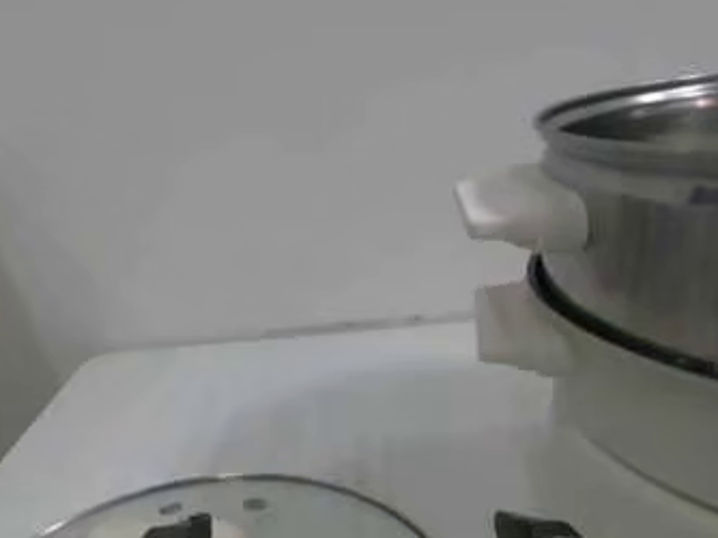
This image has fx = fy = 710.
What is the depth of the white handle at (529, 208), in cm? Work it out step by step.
Actual span: about 5.0 cm
Opposite edges: (461, 208), (583, 208)
Span in the image = 583 - 461 = 122 px
Depth = focal length * actual span / span in the image = 710 * 5.0 / 122 = 29.1 cm
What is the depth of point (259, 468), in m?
0.483
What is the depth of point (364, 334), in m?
0.669
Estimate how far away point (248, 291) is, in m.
0.680
